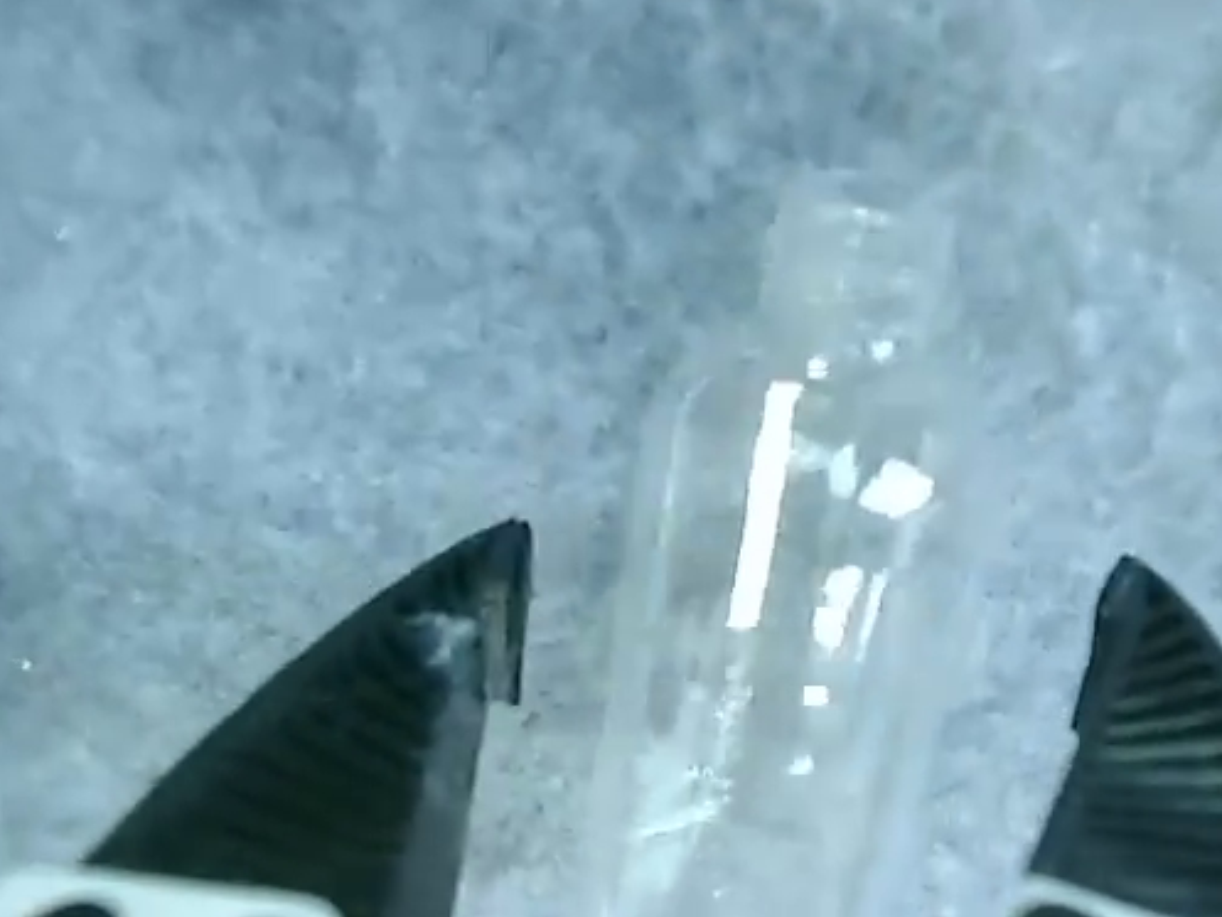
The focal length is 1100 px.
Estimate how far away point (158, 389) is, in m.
0.148
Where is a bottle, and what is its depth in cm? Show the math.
Pixel: (795, 623)
Endpoints: (630, 544), (969, 590)
Span in the image = sqrt((969 - 630)^2 + (590 - 544)^2) = 342 px
True span ≈ 4.8 cm
Depth = focal length * true span / span in the image = 1100 * 4.8 / 342 = 15.4 cm
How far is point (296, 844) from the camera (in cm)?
8.1
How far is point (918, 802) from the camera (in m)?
0.172
